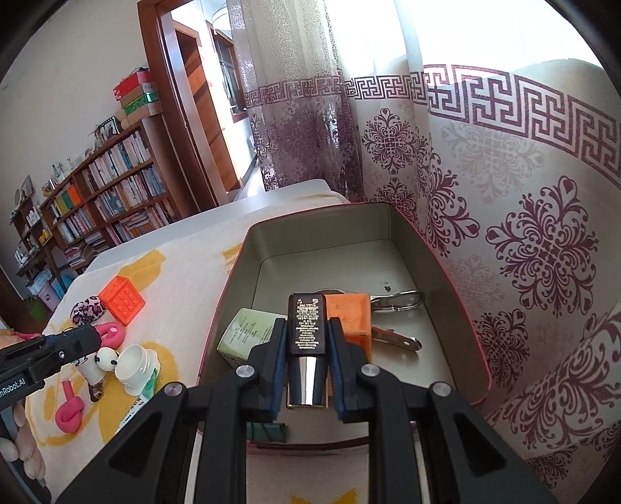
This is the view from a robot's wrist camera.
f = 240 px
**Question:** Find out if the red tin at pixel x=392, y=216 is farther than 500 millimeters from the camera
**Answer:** Nope

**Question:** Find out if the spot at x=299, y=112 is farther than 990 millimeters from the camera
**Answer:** Nope

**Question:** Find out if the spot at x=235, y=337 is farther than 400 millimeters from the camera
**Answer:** Nope

